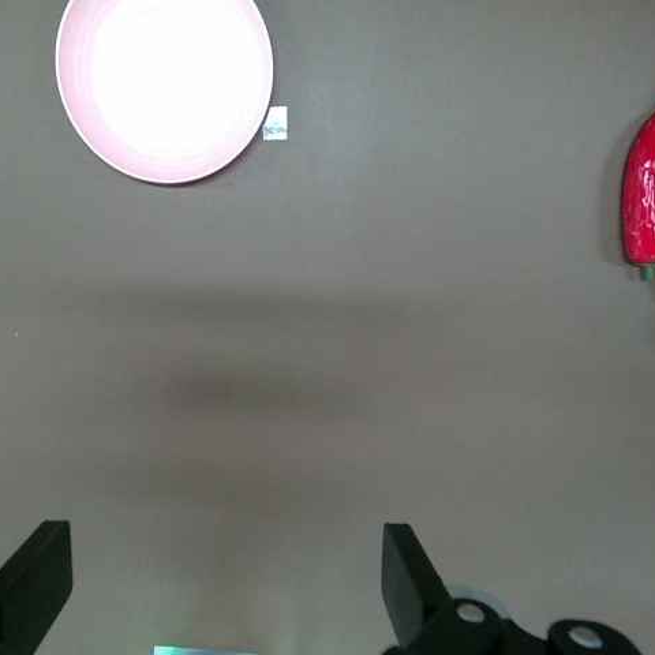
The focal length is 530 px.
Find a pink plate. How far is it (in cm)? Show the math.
Position in the image: (164, 85)
Endpoints: (59, 92), (270, 92)
Apparent size = 270 - 59 = 211 px
Physical size ≈ 19.3 cm
Depth = focal length * physical size / apparent size = 530 * 19.3 / 211 = 48.5 cm
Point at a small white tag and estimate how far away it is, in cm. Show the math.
Position in the image: (279, 123)
Endpoints: (274, 107), (274, 141)
Apparent size = 141 - 107 = 34 px
Physical size ≈ 3.1 cm
Depth = focal length * physical size / apparent size = 530 * 3.1 / 34 = 48.3 cm
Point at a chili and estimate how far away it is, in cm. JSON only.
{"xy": [647, 186], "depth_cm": 50.1}
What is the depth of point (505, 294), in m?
0.55
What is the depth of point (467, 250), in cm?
53.7
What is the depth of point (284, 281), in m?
0.55
